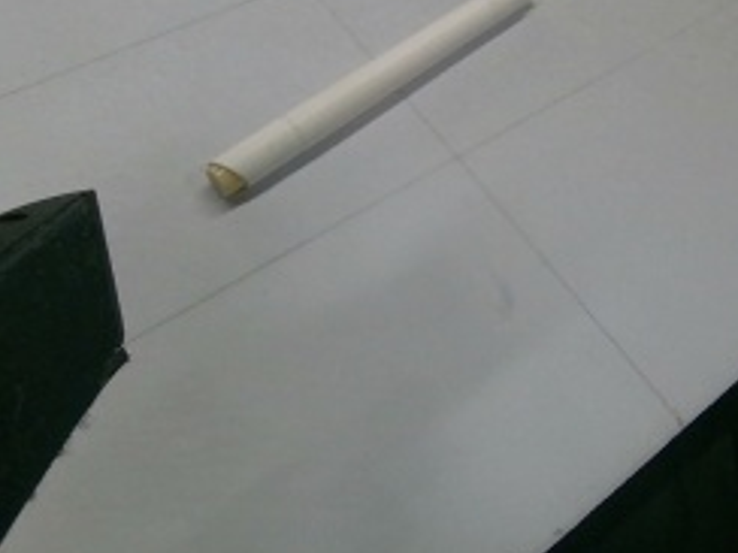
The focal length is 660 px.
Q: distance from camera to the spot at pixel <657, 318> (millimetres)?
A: 199 millimeters.
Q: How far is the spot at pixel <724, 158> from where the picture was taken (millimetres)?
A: 229 millimeters.
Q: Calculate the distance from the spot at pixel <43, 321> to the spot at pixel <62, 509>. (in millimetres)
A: 105 millimeters.
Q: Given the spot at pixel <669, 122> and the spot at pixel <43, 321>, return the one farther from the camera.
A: The spot at pixel <669, 122>.
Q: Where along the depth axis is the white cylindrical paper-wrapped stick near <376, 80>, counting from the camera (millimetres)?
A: 216 millimeters.
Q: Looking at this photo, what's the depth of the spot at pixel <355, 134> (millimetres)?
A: 216 millimeters.
